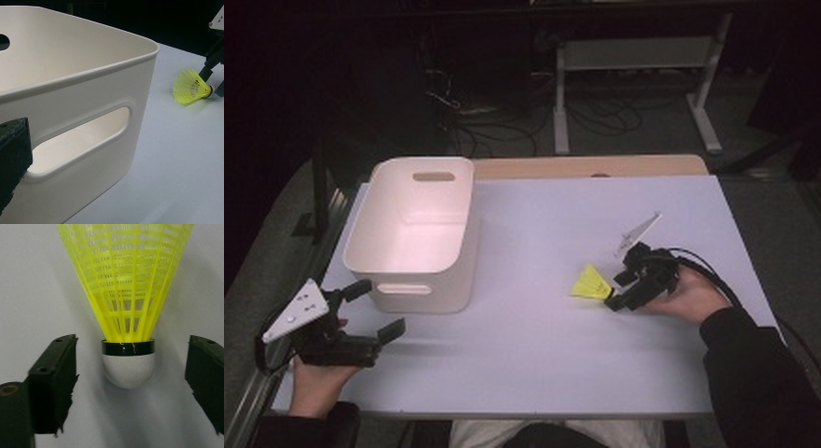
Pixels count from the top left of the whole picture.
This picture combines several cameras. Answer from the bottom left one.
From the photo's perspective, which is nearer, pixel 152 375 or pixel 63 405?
pixel 63 405

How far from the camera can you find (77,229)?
0.283ft

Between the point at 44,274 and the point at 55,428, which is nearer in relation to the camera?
the point at 55,428

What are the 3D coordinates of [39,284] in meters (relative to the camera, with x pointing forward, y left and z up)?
(0.137, 0.047, 0.033)

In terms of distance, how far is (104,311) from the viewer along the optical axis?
9.6 centimetres

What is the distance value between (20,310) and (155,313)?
87mm

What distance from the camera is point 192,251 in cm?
12.9

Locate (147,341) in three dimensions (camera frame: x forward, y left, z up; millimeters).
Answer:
(95, -16, -2)

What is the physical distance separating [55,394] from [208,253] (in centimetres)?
11.9

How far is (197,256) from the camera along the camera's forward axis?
128 mm

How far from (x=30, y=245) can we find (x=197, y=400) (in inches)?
5.49

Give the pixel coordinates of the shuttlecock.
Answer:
[128,290]

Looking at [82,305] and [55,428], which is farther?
[82,305]

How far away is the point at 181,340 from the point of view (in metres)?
0.12

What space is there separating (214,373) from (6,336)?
11.7cm

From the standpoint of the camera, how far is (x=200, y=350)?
8.2cm

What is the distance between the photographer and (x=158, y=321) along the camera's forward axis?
12.2 cm

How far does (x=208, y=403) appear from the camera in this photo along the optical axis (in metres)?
0.08
